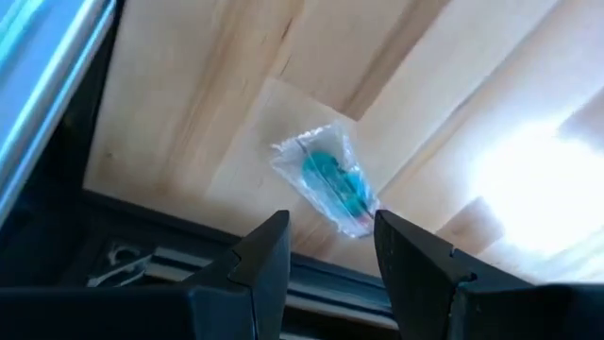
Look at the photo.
Query: Work out how far point (578, 38) is from the camera's viewpoint. Roughly is fine.
Result: 12 cm
Query: what depth is point (332, 170) at
Roughly is fine.
Result: 14 cm
Query: what depth is point (424, 189) at
Roughly is fine.
Result: 16 cm
Query: Depth of point (534, 169) from the viewer? Roughly is fine.
Result: 16 cm
